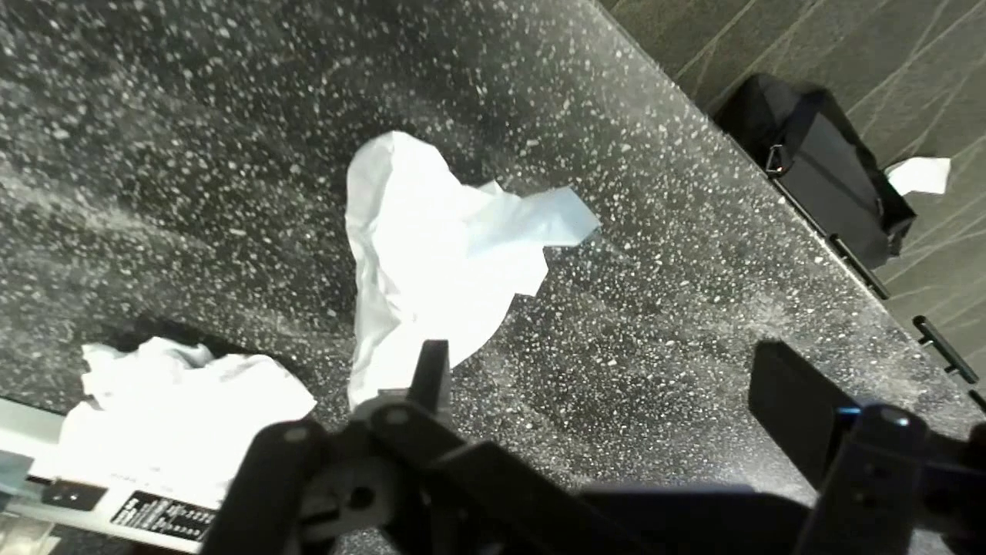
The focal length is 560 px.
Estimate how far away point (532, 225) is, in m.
0.219
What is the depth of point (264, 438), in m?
0.106
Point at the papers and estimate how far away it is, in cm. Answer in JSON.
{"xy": [431, 265], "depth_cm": 23.1}
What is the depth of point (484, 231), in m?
0.242
